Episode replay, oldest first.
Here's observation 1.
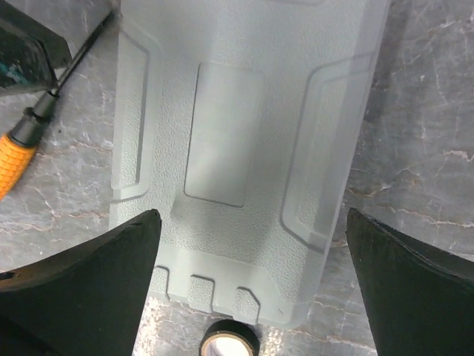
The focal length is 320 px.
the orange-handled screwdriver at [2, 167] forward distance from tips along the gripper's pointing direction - 5.8 cm.
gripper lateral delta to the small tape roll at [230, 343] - 1.6 cm left.
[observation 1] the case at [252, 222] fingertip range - 0.7 cm.
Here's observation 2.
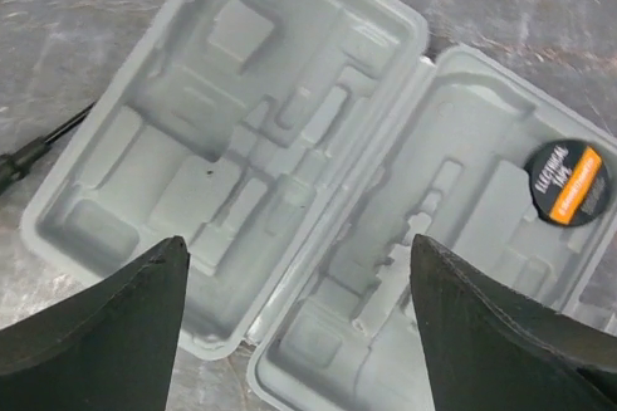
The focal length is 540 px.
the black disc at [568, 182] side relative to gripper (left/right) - Right.
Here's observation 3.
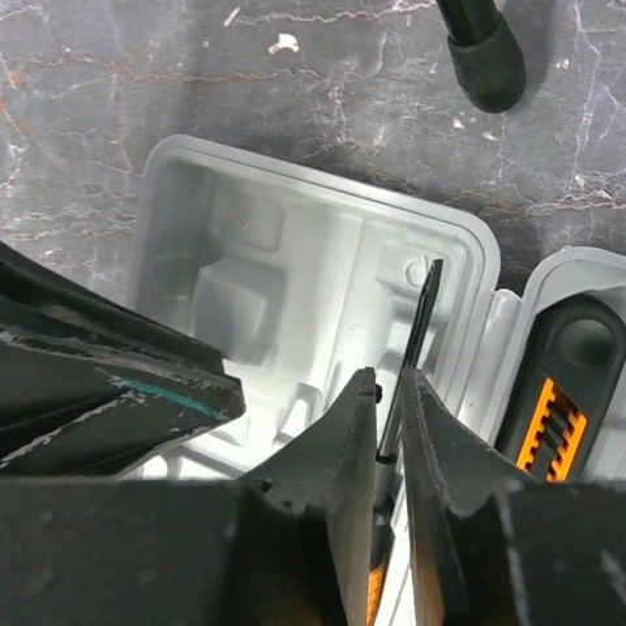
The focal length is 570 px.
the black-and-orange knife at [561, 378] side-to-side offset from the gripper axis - 4.8 cm right.
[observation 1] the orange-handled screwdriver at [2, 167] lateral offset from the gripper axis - 16.7 cm left.
